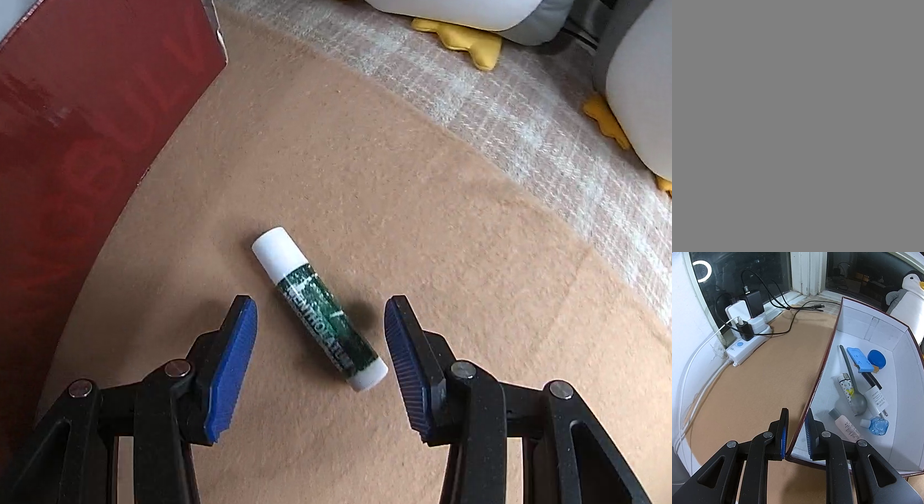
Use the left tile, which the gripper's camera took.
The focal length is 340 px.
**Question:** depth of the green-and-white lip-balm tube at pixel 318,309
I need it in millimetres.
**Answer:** 118 millimetres

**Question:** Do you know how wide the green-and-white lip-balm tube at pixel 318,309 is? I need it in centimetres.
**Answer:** 1.5 centimetres

